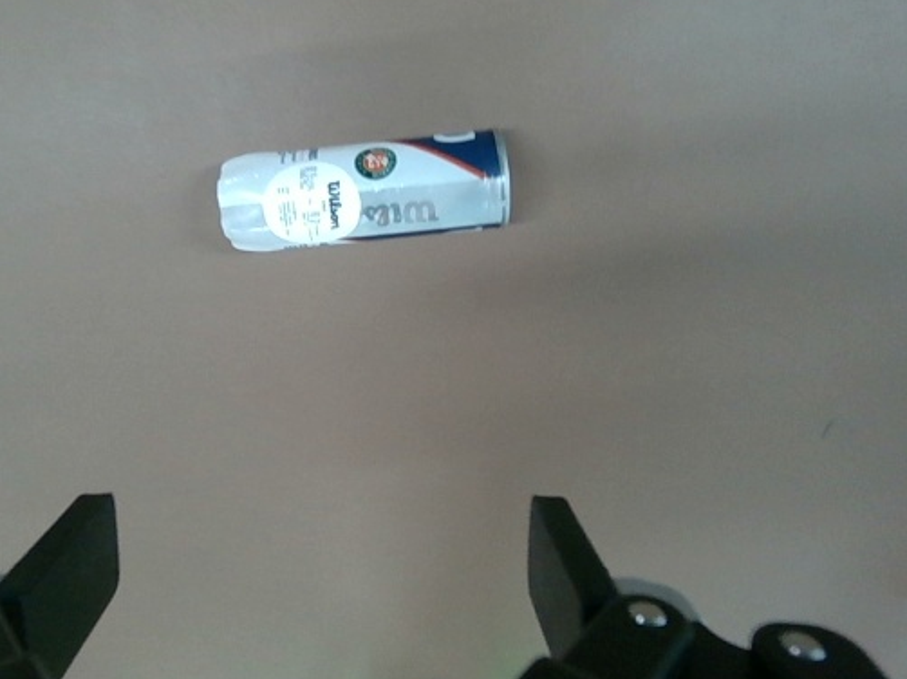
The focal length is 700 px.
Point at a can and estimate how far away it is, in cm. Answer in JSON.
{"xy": [443, 183], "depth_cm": 49.7}
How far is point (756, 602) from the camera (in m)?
0.64
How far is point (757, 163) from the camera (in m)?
0.56
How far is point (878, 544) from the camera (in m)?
0.63
